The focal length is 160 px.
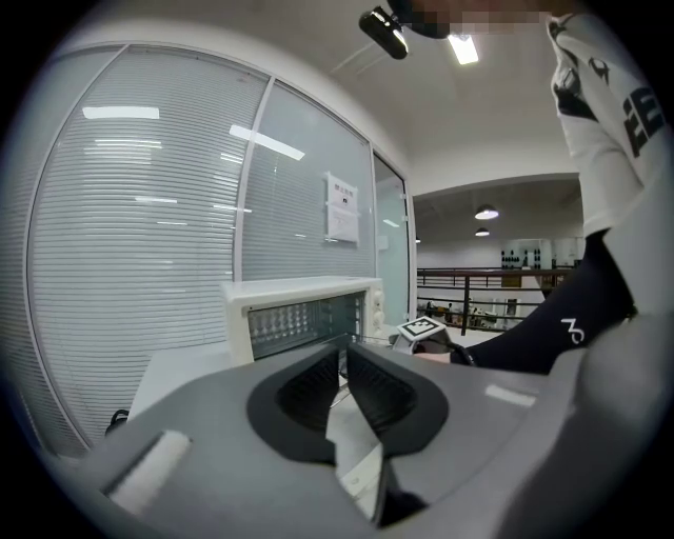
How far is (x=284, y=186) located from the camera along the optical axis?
79.0 cm

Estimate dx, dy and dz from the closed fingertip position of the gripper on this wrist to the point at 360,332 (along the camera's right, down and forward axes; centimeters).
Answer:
(5.3, 14.1, 35.0)

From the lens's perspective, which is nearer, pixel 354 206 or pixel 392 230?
pixel 354 206

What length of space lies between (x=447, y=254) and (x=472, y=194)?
2152 millimetres

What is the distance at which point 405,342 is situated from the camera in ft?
0.738

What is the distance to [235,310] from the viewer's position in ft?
0.696

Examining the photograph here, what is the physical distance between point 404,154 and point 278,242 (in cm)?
252.9

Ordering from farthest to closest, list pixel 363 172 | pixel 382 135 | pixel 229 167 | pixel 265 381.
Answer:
pixel 382 135
pixel 363 172
pixel 229 167
pixel 265 381

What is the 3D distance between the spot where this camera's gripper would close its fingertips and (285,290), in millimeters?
207

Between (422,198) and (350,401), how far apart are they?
2687 mm

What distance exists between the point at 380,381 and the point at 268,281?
0.445 metres

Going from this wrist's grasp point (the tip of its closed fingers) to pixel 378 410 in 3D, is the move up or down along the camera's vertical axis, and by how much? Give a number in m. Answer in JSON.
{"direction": "down", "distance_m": 0.030}

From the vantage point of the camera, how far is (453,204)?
12.892 feet

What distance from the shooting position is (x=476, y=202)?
3.525 m

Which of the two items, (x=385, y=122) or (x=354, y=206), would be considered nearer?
(x=354, y=206)

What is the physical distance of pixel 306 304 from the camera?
0.591 meters

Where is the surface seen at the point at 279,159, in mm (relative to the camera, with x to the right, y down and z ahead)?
(-340, -609, 756)

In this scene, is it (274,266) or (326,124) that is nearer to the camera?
(274,266)

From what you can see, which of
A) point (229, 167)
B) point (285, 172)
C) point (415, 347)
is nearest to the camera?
point (415, 347)

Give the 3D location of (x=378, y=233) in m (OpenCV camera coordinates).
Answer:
(0.367, -0.338, 1.488)

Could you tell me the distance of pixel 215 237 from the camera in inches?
22.10

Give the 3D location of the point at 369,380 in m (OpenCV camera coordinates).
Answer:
(0.017, 0.068, 0.083)

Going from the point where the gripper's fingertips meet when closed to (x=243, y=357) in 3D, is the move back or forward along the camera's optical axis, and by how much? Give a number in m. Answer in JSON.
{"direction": "forward", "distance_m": 0.107}

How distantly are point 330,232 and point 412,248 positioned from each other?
1515mm

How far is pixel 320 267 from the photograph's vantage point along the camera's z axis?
969mm

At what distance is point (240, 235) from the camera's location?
0.630m

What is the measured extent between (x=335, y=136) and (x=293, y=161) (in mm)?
545
